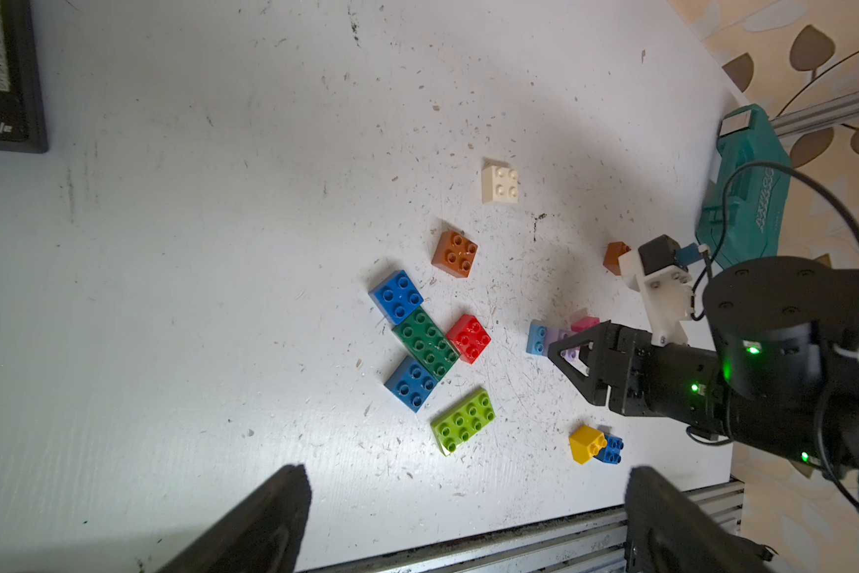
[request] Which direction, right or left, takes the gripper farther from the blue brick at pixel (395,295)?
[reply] Right.
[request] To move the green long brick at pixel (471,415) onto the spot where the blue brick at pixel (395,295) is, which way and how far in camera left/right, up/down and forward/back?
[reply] 6.2 centimeters left, then 10.8 centimeters up, then 4.9 centimeters back.
